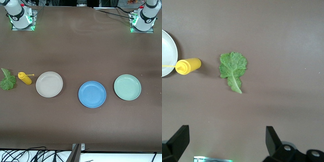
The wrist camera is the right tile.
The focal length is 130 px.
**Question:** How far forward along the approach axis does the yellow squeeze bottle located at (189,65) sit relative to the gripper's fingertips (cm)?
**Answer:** 26.3 centimeters

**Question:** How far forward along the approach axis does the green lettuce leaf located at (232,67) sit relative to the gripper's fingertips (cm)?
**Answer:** 37.8 centimeters

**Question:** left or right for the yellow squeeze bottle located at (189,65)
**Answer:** left

